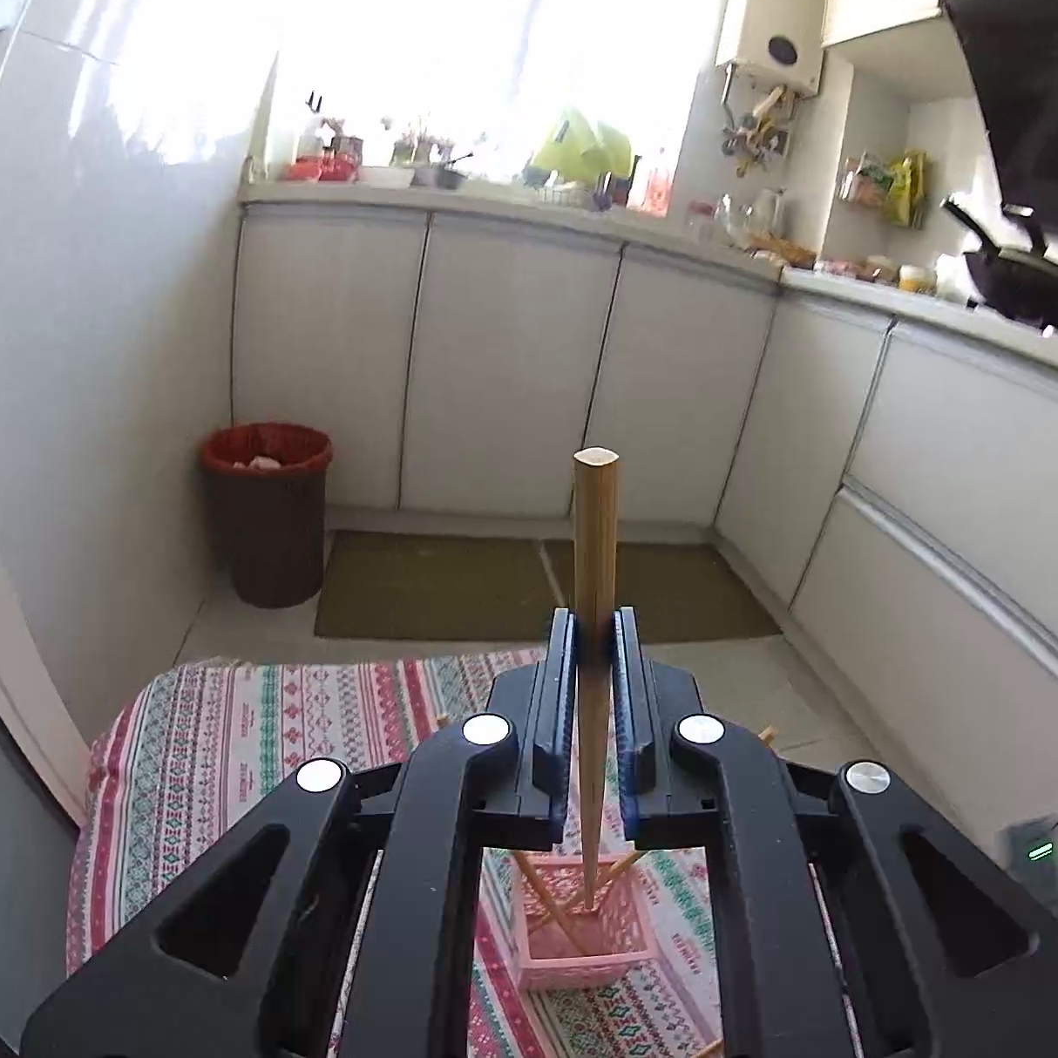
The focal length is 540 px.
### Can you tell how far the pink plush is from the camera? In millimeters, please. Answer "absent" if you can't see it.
absent

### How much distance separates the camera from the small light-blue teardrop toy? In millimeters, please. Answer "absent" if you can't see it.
absent

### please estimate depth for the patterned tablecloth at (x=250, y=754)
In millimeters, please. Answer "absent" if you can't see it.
369 mm

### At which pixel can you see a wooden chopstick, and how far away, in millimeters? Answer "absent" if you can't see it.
(x=594, y=623), 109 mm

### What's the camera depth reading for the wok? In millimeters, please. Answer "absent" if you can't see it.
717 mm

